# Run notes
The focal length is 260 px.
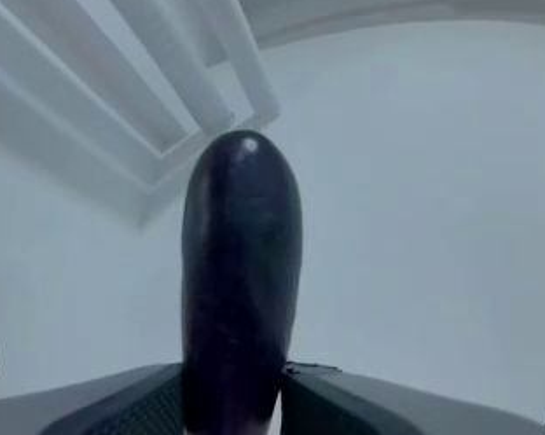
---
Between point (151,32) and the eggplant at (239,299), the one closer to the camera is the eggplant at (239,299).
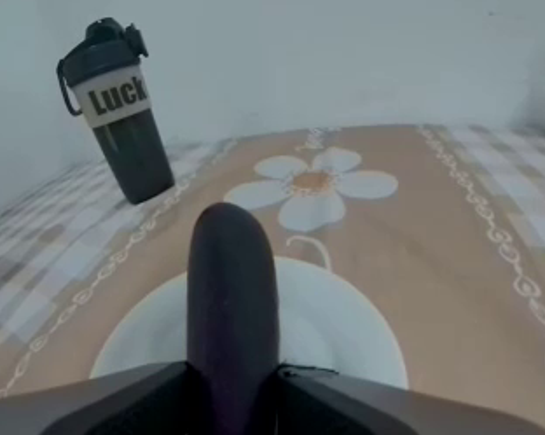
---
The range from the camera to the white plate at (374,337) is 11.7 cm.
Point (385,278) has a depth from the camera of 15.7 cm.
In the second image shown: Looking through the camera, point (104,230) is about 26.9 cm away.
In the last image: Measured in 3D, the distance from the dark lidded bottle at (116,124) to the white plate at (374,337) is 30.6 cm.
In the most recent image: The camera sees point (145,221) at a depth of 26.9 cm.
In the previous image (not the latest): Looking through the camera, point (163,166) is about 108.8 cm away.
